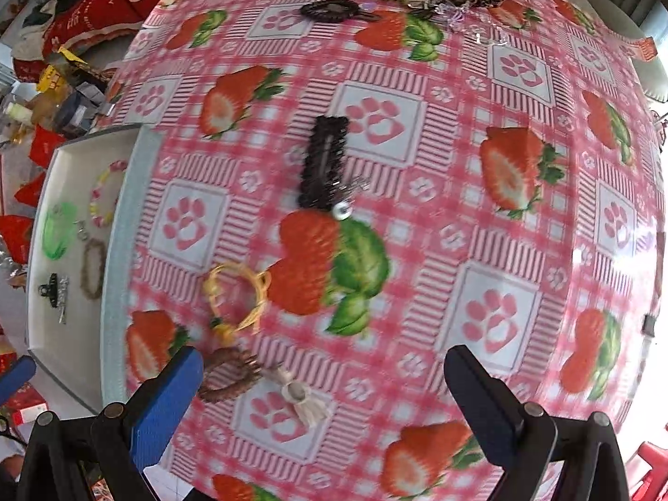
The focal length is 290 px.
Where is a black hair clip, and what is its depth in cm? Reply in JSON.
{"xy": [323, 163], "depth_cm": 20.0}
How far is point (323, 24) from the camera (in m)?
0.22
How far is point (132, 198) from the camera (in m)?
0.21
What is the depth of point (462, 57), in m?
0.19
